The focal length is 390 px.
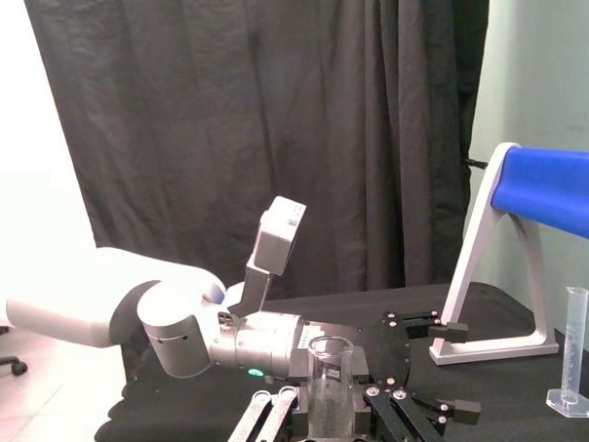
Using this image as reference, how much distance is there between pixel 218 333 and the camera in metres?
0.338

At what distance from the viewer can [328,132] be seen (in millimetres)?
1127

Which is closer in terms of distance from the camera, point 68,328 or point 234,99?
point 68,328

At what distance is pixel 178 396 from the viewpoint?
478mm

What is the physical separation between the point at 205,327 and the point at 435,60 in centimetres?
71.9

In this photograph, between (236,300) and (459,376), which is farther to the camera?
(459,376)

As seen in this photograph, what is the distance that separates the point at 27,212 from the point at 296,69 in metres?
1.378

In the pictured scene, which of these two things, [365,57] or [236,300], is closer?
[236,300]

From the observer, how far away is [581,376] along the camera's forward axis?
1.450 ft

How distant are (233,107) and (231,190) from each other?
0.822 ft

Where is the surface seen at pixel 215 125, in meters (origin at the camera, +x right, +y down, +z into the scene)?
(-0.237, -0.289, 1.170)

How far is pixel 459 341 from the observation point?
0.342 m

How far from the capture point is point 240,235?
1.246 metres

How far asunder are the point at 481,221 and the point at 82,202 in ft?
3.989

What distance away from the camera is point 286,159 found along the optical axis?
3.843 feet

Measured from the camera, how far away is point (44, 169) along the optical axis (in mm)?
1644

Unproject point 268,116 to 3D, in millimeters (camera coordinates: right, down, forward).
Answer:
(-76, -309, 1144)
